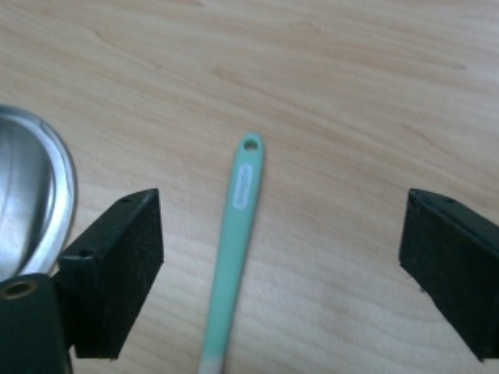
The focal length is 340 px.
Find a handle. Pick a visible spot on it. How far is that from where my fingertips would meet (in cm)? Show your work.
Where the fingertips would meet: pixel (280, 212), depth ≈ 11.2 cm
Handle: pixel (236, 250), depth ≈ 15.5 cm
Ahead = object depth - fingertip depth = 15.5 - 11.2 = 4.3 cm
Right of the fingertips ≈ -1.7 cm
Down from the fingertips ≈ 2.0 cm
Distance = sqrt(ahead^2 + right^2 + down^2) = sqrt(4.3^2 + (-1.7)^2 + 2.0^2) = 5.0 cm
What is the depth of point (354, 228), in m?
0.162
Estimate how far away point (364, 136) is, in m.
0.185
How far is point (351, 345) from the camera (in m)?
0.140
